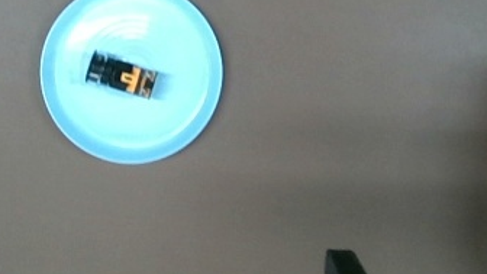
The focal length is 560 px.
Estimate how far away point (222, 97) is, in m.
0.591
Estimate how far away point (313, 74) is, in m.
0.589
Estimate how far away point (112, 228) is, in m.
0.593
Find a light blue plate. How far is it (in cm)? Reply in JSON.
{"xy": [139, 22], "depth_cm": 58.4}
